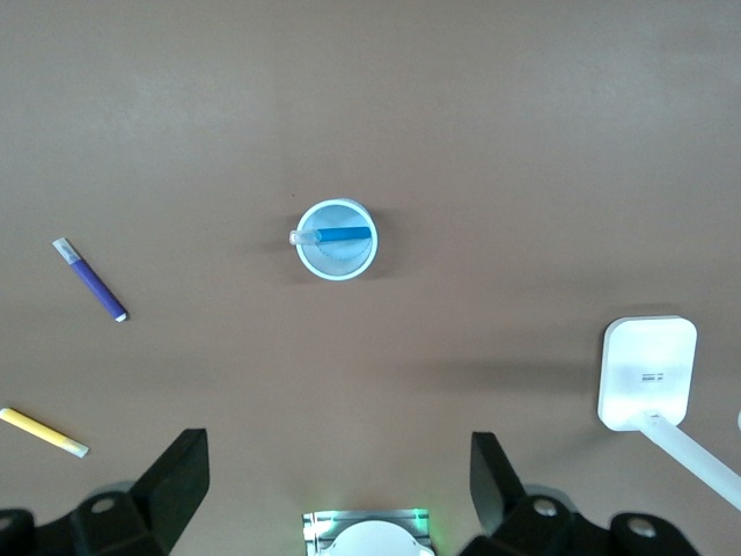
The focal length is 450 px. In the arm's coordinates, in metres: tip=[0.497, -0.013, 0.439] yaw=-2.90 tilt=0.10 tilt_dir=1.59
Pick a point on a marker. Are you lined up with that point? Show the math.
Marker: at (337, 233)
Spot straight below the gripper: (367, 268)
Error right in the picture: about -0.036 m
Error up in the picture: about 0.036 m
Picture right, in the arm's axes = (cos(yaw), sin(yaw)) = (cos(-2.90), sin(-2.90)) = (-0.971, -0.239)
Picture up, in the arm's axes = (-sin(yaw), cos(yaw)) = (0.239, -0.971)
Move = error right * picture right + error up * picture up = -0.036 * (-0.971, -0.239) + 0.036 * (0.239, -0.971) = (0.044, -0.026) m
New position = tip + move = (0.497, -0.013) + (0.044, -0.026) = (0.541, -0.039) m
Distance to move = sqrt(0.044^2 + (-0.026)^2) = 0.051 m
Lined up (within 0.02 m)? 0.051 >= 0.02, so no
